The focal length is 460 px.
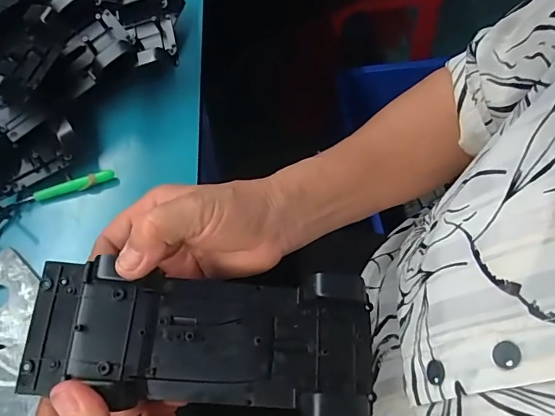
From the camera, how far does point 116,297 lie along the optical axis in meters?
0.266

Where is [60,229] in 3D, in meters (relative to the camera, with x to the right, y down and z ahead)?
(-0.167, 0.017, 0.356)

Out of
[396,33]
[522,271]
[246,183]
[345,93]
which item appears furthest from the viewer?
[396,33]

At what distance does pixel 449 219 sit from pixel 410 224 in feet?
0.584

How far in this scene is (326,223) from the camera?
0.330 m

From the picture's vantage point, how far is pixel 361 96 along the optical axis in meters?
1.088

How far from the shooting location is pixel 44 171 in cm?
37.0

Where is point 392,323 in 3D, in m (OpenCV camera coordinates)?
(0.097, 0.097, 0.388)

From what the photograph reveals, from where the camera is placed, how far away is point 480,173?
253 mm

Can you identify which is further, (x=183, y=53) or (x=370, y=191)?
(x=183, y=53)

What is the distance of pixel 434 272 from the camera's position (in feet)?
0.868

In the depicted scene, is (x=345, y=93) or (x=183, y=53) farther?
(x=345, y=93)

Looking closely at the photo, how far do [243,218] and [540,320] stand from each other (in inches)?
6.40

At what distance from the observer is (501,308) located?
0.230m

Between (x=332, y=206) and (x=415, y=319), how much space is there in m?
0.096

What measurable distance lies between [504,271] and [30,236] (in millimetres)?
345

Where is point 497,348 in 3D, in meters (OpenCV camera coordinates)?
(0.104, 0.067, 0.219)

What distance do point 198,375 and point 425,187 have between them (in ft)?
0.746

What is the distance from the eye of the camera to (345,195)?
1.087ft

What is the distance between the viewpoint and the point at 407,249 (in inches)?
13.22

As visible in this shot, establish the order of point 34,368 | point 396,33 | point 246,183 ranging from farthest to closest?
1. point 396,33
2. point 246,183
3. point 34,368

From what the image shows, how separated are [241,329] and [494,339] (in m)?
0.137

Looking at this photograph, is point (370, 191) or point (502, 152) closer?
point (502, 152)
